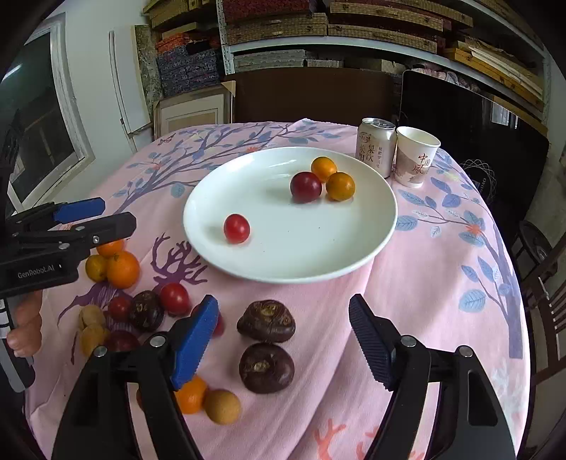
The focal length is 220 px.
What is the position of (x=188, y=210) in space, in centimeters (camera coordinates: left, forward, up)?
(11.4, 23.8, 3.6)

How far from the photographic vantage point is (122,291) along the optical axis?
206 mm

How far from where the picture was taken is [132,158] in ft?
1.579

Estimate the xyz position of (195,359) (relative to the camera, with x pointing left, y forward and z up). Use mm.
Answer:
(38, 77, -50)

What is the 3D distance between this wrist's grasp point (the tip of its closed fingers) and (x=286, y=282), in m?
0.037

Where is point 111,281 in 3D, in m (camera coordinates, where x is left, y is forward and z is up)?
(0.198, 0.188, -0.045)

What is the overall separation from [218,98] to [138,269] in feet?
3.728

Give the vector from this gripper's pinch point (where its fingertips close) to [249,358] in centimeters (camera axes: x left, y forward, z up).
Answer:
(2.7, 1.3, -5.0)

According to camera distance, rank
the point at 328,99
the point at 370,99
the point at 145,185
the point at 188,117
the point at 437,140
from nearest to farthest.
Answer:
the point at 437,140, the point at 145,185, the point at 370,99, the point at 328,99, the point at 188,117

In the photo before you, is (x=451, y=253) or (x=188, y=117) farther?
(x=188, y=117)

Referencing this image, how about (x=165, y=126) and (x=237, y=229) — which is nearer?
(x=237, y=229)

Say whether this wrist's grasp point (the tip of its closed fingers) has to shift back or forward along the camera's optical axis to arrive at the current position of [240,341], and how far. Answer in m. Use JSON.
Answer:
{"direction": "forward", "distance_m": 0.039}

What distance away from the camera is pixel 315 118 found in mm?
968

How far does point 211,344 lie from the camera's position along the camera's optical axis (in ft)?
0.547

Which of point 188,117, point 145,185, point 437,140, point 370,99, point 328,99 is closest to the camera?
point 437,140

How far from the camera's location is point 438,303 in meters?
0.162

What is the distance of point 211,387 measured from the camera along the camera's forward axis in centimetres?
14.0

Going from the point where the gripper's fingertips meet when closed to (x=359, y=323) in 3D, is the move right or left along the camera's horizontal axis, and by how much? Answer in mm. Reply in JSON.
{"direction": "right", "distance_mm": 36}

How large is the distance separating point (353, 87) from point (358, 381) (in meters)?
1.092

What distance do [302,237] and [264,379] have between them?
151mm

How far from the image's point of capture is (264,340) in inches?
5.90

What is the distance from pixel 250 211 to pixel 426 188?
0.276 metres

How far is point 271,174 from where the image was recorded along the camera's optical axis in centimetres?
32.5

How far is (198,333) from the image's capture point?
0.085 metres

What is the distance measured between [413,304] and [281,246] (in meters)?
0.147

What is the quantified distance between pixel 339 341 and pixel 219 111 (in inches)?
48.56

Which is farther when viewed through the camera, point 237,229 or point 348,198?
point 348,198
